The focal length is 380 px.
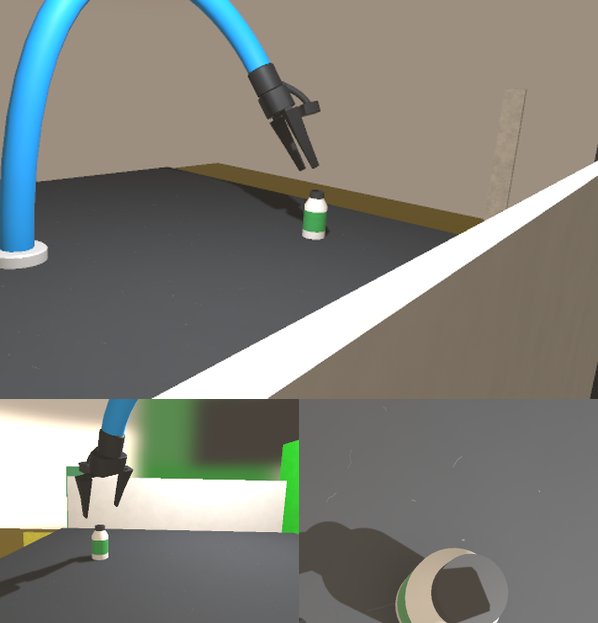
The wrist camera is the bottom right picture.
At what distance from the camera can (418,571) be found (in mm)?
176

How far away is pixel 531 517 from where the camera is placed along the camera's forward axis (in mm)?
275

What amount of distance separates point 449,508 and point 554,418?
0.120 m

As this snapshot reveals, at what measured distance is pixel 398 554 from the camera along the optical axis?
0.245 m

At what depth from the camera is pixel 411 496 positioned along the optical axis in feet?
0.850

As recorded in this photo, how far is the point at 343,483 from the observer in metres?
0.251

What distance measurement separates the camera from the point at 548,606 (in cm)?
25.7

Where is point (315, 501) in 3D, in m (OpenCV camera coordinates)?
(-0.087, -0.006, 0.244)

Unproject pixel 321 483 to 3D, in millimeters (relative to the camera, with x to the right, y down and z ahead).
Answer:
(-84, -18, 248)

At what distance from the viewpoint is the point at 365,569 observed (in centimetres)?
23.8

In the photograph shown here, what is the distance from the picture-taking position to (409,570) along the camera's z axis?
0.799ft

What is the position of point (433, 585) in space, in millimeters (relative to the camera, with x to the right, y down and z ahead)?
(-7, 32, 158)

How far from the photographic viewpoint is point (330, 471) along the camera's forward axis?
0.826 feet
